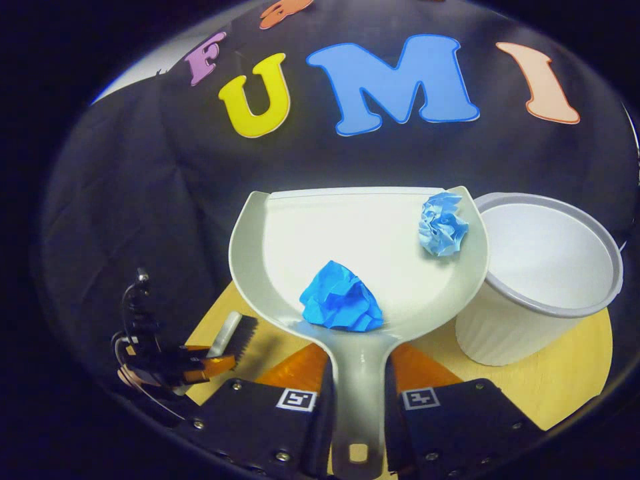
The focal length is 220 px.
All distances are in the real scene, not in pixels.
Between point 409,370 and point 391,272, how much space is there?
91 millimetres

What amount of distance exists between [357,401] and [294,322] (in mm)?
75

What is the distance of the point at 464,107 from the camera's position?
30.6 centimetres

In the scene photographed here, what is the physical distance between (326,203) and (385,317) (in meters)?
0.125

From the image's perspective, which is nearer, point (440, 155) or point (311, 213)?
point (311, 213)

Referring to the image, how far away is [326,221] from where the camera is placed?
19.1cm

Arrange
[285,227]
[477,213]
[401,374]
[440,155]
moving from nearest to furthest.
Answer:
1. [401,374]
2. [477,213]
3. [285,227]
4. [440,155]

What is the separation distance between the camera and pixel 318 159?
53.3cm

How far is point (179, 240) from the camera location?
0.666m

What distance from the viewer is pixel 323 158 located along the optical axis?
0.528 meters

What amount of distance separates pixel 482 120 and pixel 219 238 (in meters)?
0.960

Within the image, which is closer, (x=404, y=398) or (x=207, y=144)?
(x=404, y=398)

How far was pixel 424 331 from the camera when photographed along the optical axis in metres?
0.108

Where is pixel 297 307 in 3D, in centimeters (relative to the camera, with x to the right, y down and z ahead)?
(-2.0, 5.9, 16.0)

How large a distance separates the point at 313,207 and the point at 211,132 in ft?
2.043

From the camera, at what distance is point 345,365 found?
0.326ft

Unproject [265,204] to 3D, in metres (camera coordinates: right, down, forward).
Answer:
(-0.056, -0.041, 0.211)

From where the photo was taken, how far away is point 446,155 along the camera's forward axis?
41.6 centimetres

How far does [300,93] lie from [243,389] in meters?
0.589

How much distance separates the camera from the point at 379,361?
9.7 cm

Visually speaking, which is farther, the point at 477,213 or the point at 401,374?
the point at 477,213

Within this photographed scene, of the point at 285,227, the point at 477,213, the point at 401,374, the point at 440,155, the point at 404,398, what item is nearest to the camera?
the point at 404,398

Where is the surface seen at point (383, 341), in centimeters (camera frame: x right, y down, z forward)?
(3.6, 7.0, 11.2)
